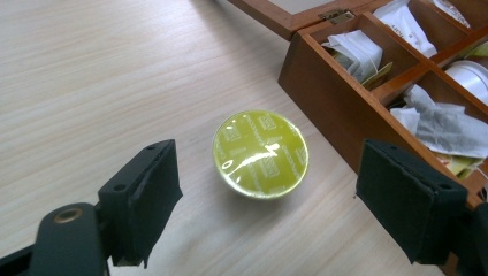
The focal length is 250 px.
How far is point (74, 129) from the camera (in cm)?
16.5
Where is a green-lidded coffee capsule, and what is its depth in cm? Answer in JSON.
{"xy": [259, 146], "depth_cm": 13.3}
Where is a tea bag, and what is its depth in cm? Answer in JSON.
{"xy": [358, 56], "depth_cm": 16.3}
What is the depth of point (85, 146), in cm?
16.0
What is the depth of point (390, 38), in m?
0.176
